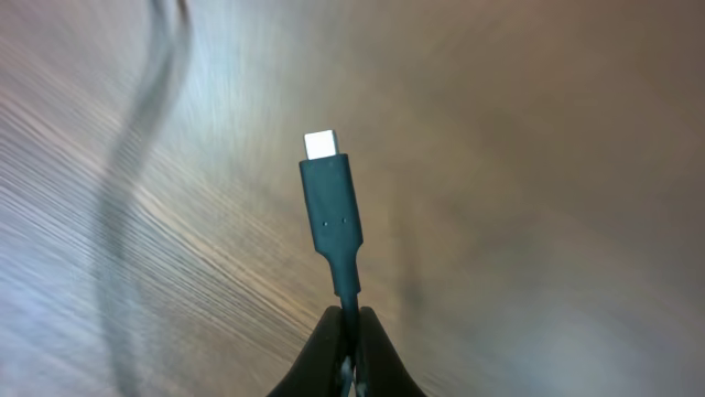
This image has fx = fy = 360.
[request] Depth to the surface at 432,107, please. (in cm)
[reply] about 20.0cm
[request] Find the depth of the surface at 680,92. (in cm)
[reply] about 20.6cm
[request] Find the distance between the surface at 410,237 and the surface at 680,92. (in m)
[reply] about 0.179m
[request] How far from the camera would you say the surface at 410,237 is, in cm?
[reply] about 20.3cm
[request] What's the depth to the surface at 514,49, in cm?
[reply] about 20.1cm
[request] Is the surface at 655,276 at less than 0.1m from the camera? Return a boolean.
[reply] false
